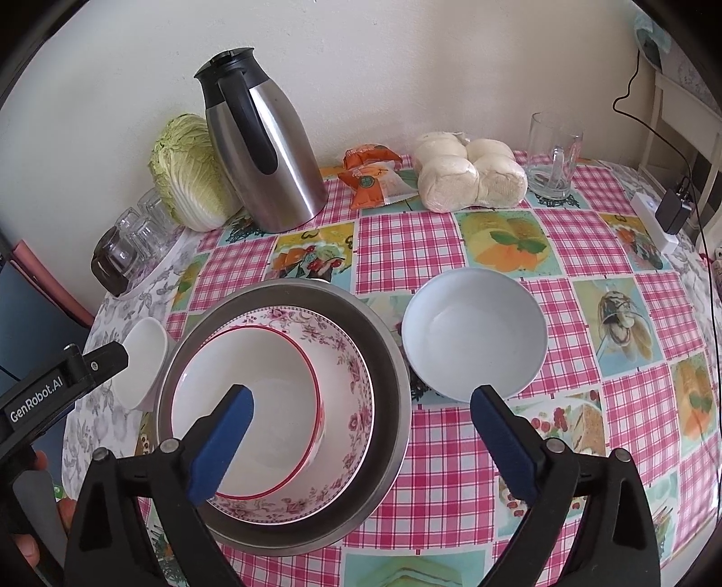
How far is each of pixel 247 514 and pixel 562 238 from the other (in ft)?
1.42

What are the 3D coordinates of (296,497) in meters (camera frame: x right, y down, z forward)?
(-0.046, 0.136, 0.164)

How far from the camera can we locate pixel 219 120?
24.7 centimetres

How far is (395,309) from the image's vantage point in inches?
10.95

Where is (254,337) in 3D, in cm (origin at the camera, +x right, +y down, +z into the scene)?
(-7.3, 1.8, 18.2)

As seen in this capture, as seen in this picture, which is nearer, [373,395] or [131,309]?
[373,395]

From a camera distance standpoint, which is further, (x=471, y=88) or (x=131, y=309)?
(x=131, y=309)

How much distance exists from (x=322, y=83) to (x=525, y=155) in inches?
15.18

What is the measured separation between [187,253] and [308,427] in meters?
0.41

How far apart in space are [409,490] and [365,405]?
3.45 inches

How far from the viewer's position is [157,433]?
0.609 feet

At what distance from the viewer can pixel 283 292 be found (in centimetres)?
24.7

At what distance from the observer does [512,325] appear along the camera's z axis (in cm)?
20.5

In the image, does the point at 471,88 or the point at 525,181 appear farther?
the point at 471,88

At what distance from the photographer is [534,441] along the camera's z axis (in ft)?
0.22

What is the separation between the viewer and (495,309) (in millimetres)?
218

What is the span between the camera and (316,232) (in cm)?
36.8

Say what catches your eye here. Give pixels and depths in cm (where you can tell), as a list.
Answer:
- pale blue round bowl (474, 329): 22.1 cm
- floral-rimmed bowl (347, 361): 21.1 cm
- power strip (654, 221)
- orange packet (370, 176): 33.9 cm
- white square bowl (144, 356): 28.6 cm
- steel thermos jug (266, 149): 24.3 cm
